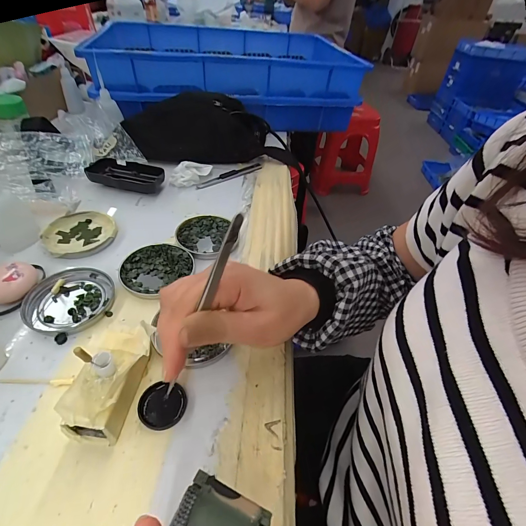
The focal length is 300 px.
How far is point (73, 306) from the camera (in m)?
0.295
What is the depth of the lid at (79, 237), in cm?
36.8
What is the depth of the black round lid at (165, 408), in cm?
23.7
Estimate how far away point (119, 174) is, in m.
0.444
